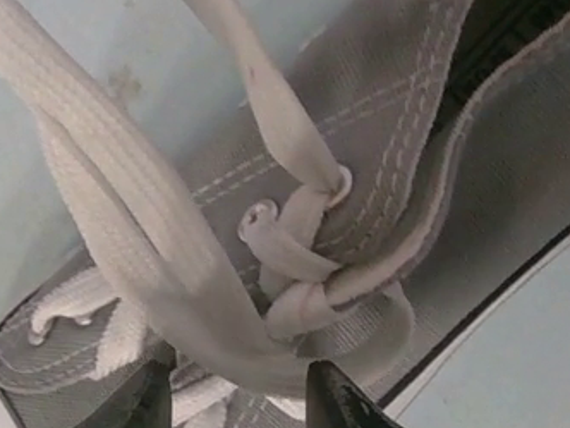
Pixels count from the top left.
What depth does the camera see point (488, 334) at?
around 18.6 centimetres
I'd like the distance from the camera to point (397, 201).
around 12.6 centimetres
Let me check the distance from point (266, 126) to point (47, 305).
around 7.3 centimetres
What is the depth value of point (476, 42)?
around 13.8 centimetres
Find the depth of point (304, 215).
around 13.2 centimetres
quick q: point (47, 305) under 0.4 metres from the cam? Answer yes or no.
yes
